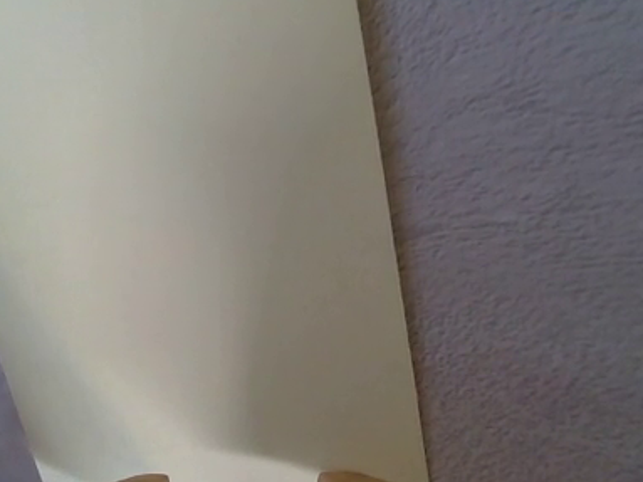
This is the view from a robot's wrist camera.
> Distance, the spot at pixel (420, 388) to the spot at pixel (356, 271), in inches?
0.6 inches
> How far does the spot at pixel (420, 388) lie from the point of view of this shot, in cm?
7.6 centimeters
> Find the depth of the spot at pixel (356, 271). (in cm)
7.6 centimeters
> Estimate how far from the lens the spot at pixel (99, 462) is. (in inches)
5.1 inches
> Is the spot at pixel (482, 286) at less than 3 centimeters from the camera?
nope
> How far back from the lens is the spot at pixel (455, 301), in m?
0.070 meters
